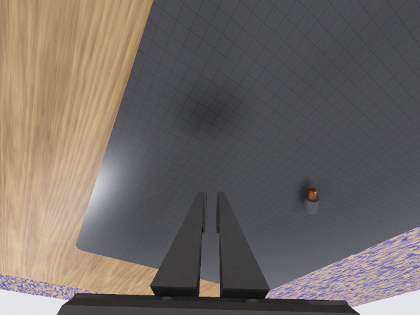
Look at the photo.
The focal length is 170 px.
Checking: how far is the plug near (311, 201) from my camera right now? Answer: 205 mm
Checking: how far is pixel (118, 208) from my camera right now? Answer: 234 mm
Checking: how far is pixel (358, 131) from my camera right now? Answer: 165 mm
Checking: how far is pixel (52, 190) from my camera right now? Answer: 216 mm
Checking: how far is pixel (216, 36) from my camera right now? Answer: 121 mm
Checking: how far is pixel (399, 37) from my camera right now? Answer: 122 mm
